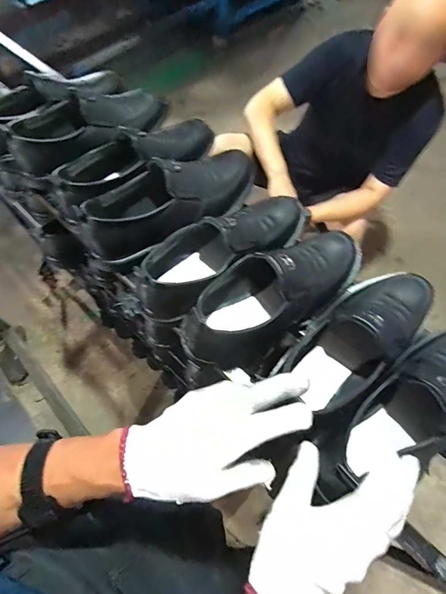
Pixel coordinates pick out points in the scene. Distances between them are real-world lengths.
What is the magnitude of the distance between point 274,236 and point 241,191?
125 millimetres

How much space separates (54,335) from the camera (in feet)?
5.294

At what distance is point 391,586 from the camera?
1145 mm

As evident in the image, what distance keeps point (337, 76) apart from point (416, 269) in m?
1.234

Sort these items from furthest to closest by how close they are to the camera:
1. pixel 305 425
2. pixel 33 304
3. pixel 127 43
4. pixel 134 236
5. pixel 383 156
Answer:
pixel 127 43, pixel 33 304, pixel 383 156, pixel 134 236, pixel 305 425

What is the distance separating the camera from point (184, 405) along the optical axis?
35.9 centimetres

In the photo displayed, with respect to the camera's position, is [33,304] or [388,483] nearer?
[388,483]

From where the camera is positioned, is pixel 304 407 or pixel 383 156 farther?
pixel 383 156

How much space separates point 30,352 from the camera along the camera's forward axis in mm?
1526

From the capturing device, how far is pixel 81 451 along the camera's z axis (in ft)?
1.105

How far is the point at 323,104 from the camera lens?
109.8 centimetres

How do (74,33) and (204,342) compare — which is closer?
(204,342)

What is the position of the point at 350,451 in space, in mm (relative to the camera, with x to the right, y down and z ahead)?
(125, 152, 338)

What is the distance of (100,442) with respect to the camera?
0.344 metres

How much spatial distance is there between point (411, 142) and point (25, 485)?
4.014 ft

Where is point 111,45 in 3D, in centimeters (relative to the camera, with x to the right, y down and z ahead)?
(-73.3, -165.7, 227.3)

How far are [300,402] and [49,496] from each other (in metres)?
0.248

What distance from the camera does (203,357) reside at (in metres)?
0.430

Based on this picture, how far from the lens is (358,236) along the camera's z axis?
3.955 feet

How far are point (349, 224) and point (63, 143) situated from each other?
95.1 cm

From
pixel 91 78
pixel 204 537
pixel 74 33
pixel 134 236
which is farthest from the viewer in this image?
pixel 74 33

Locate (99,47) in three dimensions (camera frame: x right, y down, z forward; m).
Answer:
(-0.789, -1.591, 2.197)

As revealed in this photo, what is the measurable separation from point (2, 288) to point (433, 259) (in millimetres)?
2365
